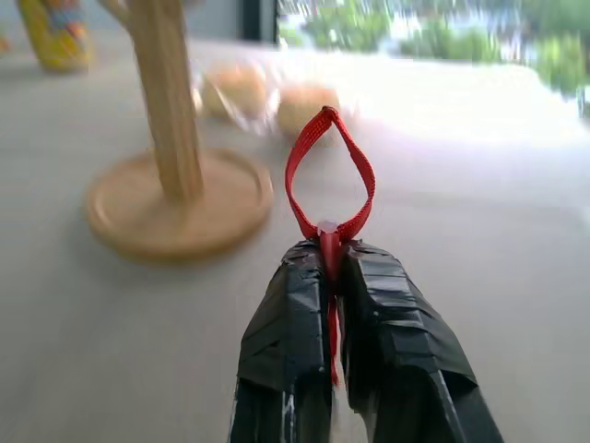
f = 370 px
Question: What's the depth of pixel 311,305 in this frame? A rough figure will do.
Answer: 66mm

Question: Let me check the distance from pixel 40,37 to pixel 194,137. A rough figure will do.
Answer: 378mm

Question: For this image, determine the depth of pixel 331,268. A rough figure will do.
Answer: 88mm

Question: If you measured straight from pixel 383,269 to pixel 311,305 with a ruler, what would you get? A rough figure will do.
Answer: 19mm

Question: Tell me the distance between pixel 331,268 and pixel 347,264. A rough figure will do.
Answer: 8mm

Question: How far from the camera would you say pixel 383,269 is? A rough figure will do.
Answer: 75mm

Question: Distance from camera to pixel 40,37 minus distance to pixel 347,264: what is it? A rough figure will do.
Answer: 369mm

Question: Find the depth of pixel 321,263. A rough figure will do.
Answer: 81mm

